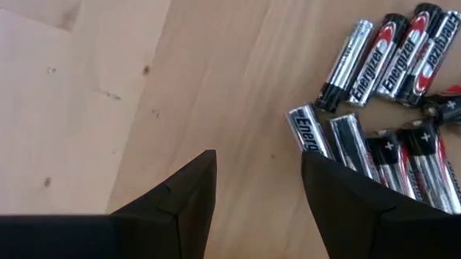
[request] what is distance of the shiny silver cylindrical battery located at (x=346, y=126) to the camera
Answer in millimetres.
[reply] 111
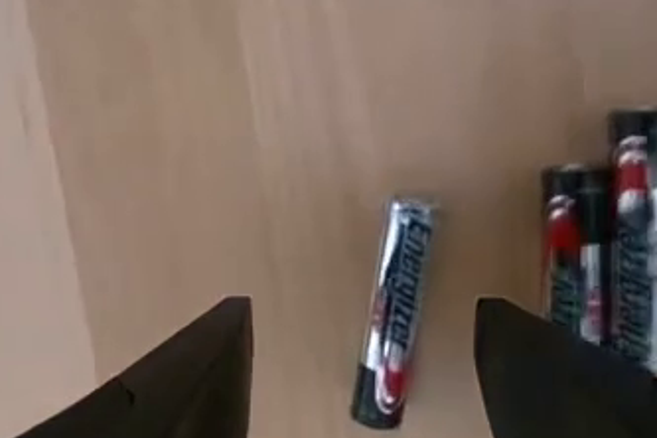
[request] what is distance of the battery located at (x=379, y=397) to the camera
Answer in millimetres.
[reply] 118
